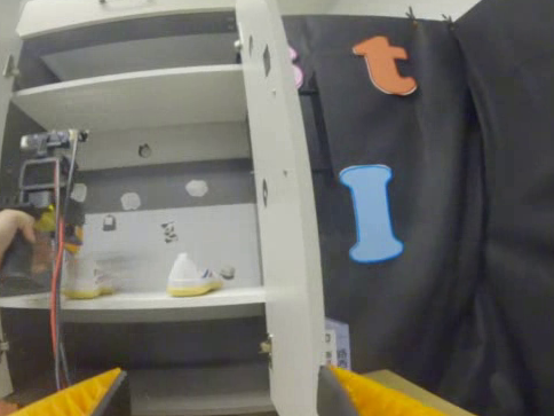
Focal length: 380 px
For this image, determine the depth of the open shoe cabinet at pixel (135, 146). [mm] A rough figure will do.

778 millimeters

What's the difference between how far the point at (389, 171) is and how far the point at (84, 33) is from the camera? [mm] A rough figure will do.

461 millimeters

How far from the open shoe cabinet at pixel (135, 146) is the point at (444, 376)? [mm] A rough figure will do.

1209 millimeters

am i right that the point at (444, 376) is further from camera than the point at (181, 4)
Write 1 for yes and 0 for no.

1

